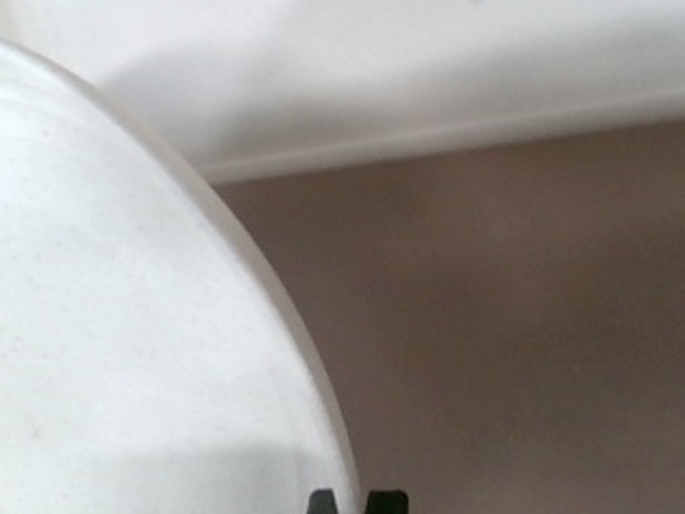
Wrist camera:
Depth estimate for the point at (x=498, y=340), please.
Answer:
About 24.9 centimetres
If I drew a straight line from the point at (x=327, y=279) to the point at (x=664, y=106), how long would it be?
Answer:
About 12.5 centimetres
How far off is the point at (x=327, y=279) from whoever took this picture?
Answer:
About 27.9 centimetres
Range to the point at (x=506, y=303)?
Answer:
About 24.4 centimetres
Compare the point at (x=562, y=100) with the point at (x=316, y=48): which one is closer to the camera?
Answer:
The point at (x=562, y=100)
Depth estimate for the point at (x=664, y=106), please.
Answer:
About 19.7 centimetres
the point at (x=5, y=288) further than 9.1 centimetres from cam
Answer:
Yes
